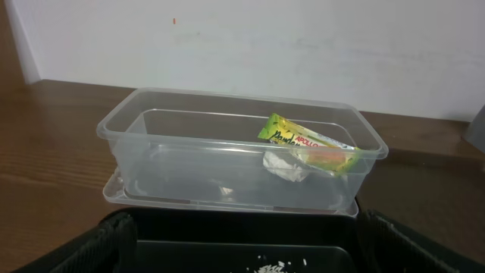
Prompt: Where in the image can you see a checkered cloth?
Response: I can't spot any checkered cloth.

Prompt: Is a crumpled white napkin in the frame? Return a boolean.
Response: True

